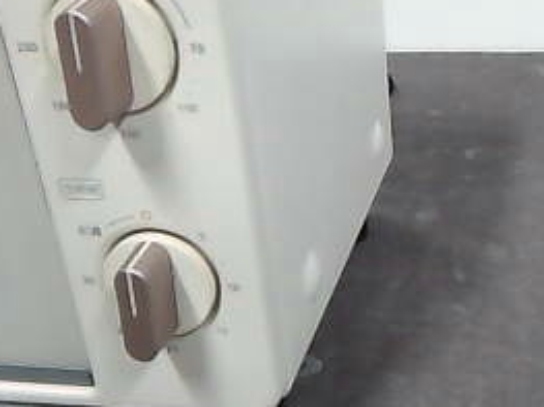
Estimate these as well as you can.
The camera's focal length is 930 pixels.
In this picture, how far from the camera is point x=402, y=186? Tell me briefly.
Close to 51.1 centimetres.
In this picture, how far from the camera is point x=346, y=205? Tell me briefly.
Close to 37.3 centimetres.
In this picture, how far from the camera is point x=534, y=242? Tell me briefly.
Close to 44.0 centimetres.
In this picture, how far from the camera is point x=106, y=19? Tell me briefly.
Close to 24.6 centimetres.
